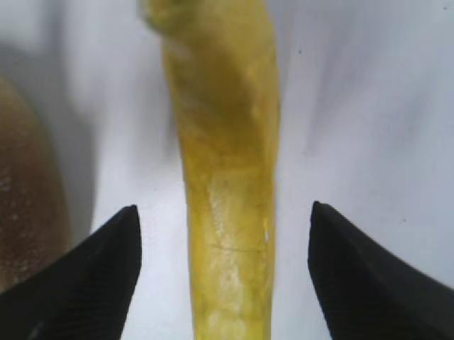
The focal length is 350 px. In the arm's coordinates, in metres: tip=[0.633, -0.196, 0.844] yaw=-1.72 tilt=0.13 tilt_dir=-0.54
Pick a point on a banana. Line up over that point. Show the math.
Banana: at (227, 177)
Going straight down, the gripper lands at: (222, 210)
Offset right in the picture ≈ 0.001 m
Offset up in the picture ≈ 0.014 m
Picture right, in the arm's axes = (cos(yaw), sin(yaw)) = (cos(-1.72), sin(-1.72)) = (-0.149, -0.989)
Picture up, in the arm's axes = (-sin(yaw), cos(yaw)) = (0.989, -0.149)
Move = offset right * picture right + offset up * picture up = 0.001 * (-0.149, -0.989) + 0.014 * (0.989, -0.149) = (0.014, -0.003) m
New position = tip + move = (0.633, -0.196) + (0.014, -0.003) = (0.647, -0.199) m
Distance to move = sqrt(0.014^2 + (-0.003)^2) = 0.014 m
Already lined up (within 0.02 m)? 0.014 < 0.02, so yes
